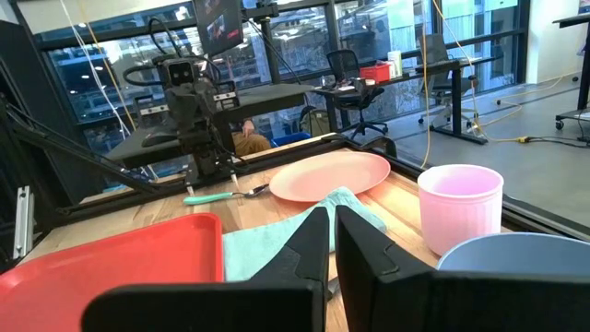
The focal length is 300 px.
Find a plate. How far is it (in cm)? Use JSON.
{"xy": [330, 171], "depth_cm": 68.2}
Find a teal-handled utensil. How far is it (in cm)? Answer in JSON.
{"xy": [194, 199], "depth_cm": 64.6}
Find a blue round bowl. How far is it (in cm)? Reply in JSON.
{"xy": [511, 253], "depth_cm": 26.1}
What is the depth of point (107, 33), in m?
3.281
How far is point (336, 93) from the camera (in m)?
2.564
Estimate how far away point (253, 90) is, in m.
1.433
